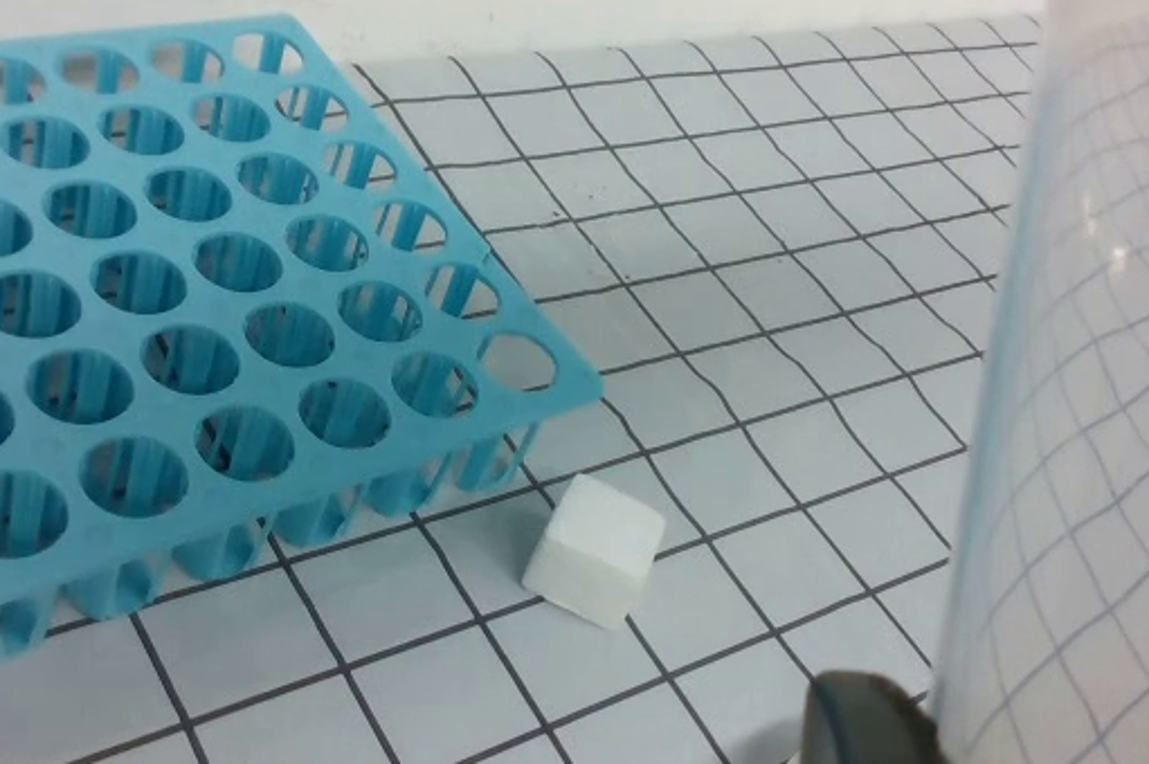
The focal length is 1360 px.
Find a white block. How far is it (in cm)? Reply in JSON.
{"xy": [590, 565], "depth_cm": 42.8}
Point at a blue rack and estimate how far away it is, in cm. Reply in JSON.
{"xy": [160, 306], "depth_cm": 42.3}
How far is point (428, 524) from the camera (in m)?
0.447
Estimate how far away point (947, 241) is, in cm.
69.3
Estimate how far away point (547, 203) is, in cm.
59.7
